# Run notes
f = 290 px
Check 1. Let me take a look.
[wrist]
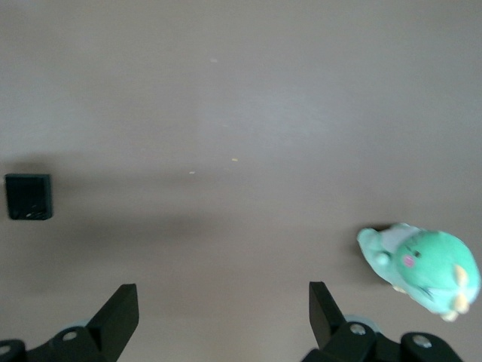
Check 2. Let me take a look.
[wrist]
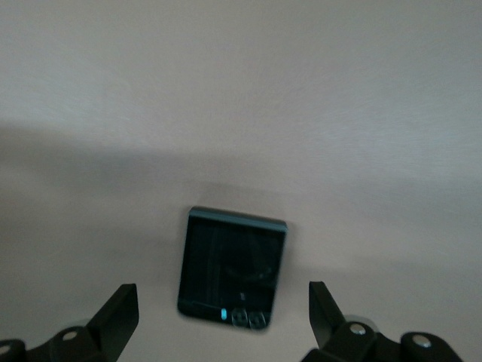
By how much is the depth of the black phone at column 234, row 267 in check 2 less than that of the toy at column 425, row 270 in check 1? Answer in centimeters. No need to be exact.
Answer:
20
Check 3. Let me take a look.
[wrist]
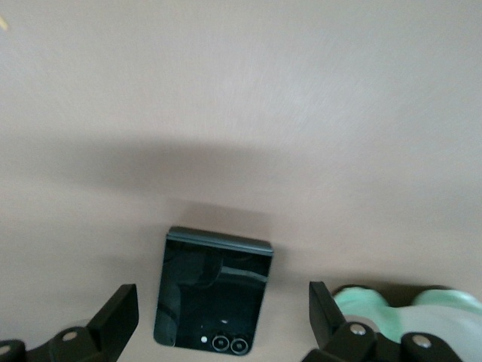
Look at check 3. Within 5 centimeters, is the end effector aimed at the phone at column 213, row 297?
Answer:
yes
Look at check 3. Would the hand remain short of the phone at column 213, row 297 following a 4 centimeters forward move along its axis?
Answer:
no
